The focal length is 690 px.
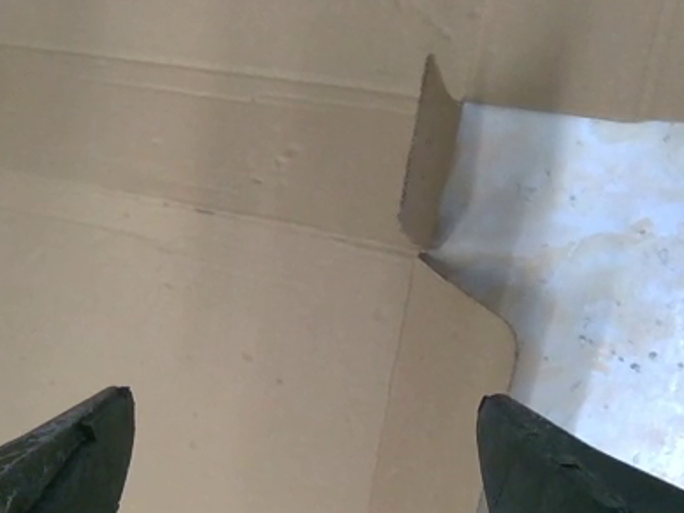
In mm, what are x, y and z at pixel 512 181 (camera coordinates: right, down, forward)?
(64, -28, 266)

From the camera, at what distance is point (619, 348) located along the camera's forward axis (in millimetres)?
259

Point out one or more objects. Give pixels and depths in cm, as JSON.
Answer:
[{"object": "brown panel", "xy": [194, 334], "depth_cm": 31.3}]

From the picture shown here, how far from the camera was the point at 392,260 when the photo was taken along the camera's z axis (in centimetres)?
28.2

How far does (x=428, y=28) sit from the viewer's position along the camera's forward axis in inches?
10.71

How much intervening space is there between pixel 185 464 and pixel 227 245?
108 millimetres

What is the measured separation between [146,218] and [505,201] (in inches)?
6.26

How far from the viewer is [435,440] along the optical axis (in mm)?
280

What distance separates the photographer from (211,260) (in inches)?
12.08

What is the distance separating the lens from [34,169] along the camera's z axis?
33.3 cm

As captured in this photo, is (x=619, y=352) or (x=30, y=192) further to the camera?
(x=30, y=192)

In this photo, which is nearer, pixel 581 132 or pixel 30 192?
pixel 581 132

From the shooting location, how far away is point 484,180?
0.884 ft

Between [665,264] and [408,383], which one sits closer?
[665,264]

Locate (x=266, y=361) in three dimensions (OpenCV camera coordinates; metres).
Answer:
(-0.034, 0.047, 0.302)

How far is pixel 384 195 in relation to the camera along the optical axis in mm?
281

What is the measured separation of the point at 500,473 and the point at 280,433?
18.5cm
